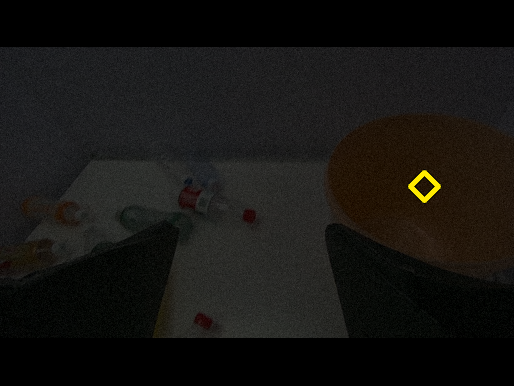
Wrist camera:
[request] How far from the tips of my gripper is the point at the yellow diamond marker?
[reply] approximately 0.427m
